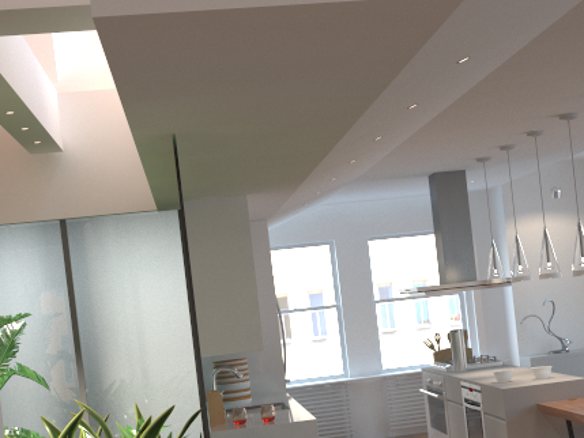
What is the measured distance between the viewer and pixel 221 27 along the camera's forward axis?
304 cm

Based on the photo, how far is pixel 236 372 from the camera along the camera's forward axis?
8.83 metres

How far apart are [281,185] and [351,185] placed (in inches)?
138

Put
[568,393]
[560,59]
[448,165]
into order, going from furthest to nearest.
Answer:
[448,165]
[568,393]
[560,59]

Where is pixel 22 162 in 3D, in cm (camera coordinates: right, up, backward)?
(-174, 36, -816)

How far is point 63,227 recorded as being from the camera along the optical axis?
8.23 metres

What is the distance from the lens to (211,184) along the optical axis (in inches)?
269

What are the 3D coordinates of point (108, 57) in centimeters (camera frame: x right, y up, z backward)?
(-47, 42, -328)

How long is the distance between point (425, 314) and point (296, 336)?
1418mm

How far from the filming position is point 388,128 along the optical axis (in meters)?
6.10

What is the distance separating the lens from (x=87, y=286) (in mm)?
8222

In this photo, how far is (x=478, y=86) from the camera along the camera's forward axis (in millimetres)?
5934

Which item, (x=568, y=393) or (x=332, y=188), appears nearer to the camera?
(x=568, y=393)

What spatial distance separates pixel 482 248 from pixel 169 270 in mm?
5427

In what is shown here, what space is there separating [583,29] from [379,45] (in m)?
1.64

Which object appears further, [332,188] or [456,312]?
[456,312]

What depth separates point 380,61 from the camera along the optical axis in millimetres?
3669

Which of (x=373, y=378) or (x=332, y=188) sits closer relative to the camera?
(x=332, y=188)

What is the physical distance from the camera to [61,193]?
8.17 m

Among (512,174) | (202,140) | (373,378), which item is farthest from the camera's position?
(373,378)

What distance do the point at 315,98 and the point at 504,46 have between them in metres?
0.87

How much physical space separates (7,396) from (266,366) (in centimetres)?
257

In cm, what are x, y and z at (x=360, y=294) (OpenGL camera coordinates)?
(72, -80, -1283)
